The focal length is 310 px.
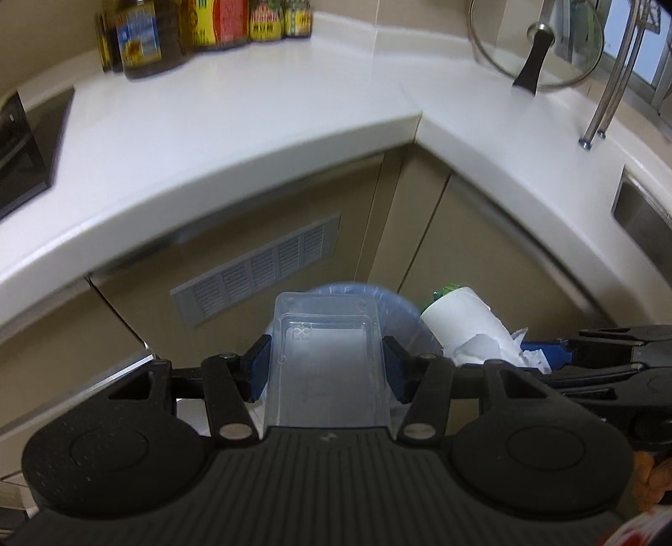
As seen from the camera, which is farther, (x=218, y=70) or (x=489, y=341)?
(x=218, y=70)

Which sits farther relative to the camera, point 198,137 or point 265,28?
point 265,28

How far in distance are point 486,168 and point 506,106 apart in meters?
0.23

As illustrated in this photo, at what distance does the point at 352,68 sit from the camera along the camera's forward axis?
0.40 meters

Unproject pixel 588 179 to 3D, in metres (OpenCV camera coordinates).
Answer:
(0.344, -0.117, 0.295)

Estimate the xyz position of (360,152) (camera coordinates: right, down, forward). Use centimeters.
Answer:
(3.2, -11.6, 30.0)

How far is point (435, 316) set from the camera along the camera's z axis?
206 millimetres

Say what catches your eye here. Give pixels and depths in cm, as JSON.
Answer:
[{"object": "bin", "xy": [402, 311], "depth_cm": 44.4}]

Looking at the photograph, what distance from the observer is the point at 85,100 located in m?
0.33

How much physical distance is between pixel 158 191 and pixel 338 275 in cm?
36.2

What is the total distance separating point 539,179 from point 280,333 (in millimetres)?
292

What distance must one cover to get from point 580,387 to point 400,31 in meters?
0.59

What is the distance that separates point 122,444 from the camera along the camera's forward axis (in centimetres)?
4.8

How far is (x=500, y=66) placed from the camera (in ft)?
1.85

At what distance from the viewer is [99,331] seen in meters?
0.26

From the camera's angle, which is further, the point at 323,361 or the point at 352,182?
the point at 352,182

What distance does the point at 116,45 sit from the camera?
35.0cm

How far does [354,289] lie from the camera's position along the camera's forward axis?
0.45 meters
